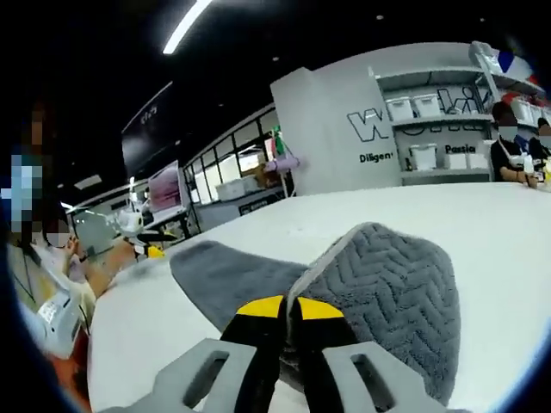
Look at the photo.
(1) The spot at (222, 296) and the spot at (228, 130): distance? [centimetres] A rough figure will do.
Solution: Approximately 499 centimetres.
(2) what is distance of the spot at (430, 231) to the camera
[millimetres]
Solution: That's 295 millimetres.
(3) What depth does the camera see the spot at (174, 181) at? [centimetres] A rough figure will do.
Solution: The camera is 78 centimetres from the spot at (174, 181).
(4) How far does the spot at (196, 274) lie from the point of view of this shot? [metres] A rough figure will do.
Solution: I'd say 0.33 metres.
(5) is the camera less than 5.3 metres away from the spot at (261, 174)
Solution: yes
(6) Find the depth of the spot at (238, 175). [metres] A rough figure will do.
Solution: Its depth is about 4.74 metres.
